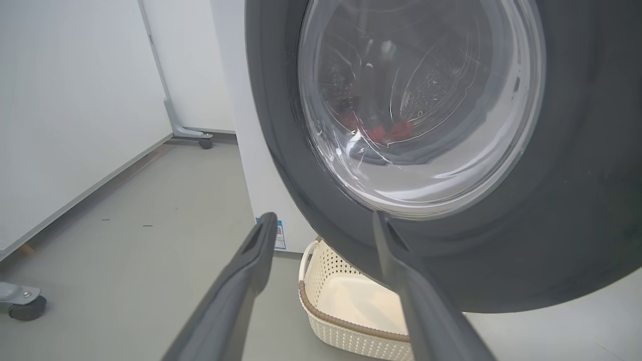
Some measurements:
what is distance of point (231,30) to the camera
0.357 m

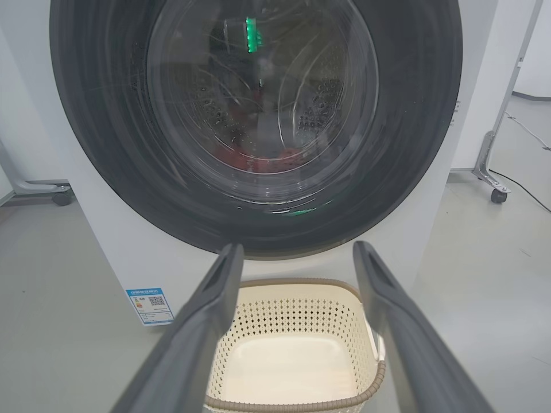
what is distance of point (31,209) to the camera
0.901 m

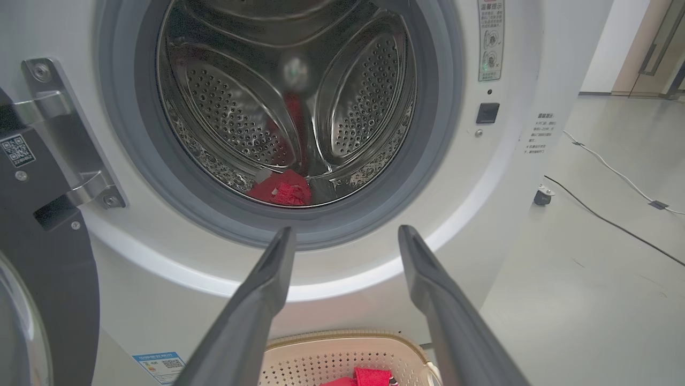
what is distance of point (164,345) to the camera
0.356 m

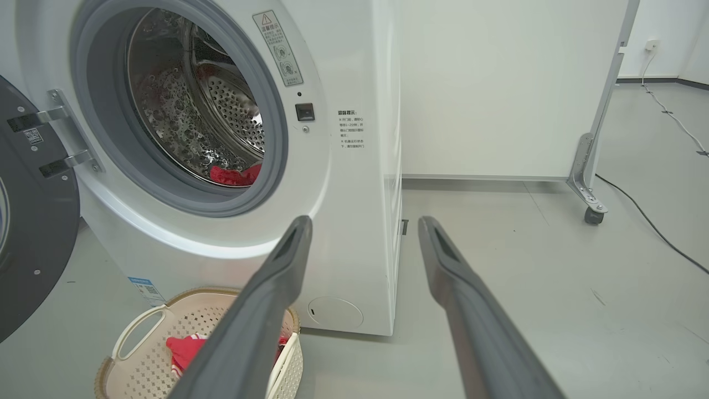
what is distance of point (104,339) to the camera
0.599 m

